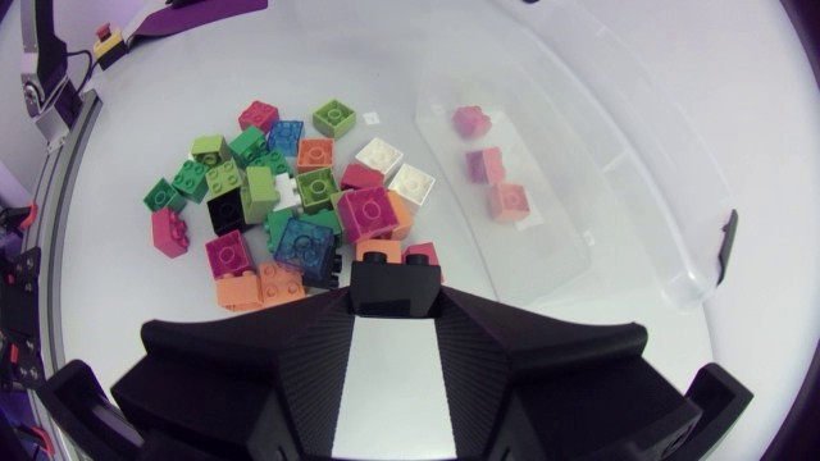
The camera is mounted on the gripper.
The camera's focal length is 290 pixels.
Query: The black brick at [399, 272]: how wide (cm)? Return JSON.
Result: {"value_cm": 1.8}
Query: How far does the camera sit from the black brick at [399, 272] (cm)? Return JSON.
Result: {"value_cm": 9.7}
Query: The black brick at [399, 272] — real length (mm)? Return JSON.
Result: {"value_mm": 30}
